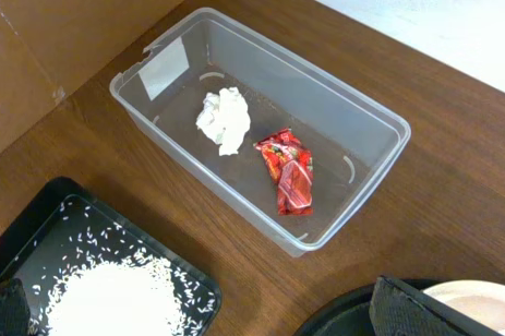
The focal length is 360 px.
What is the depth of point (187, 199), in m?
0.472
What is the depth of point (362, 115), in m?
0.416
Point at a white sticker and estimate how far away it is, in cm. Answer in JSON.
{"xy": [169, 64], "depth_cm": 50.1}
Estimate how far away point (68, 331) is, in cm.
41.3
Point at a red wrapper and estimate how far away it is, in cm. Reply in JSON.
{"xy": [283, 150], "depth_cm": 45.4}
